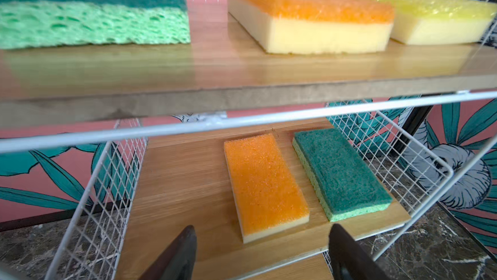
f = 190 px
**Does the rectangular orange foam sponge at (269, 199) span less than 3.4 cm in width?
[A] Yes [B] No**
B

**Left or right: which way does the dark green scouring-faced sponge at (351, 193) travel to reach the rectangular orange foam sponge at (269, 199) in this shot?
[A] right [B] left**
B

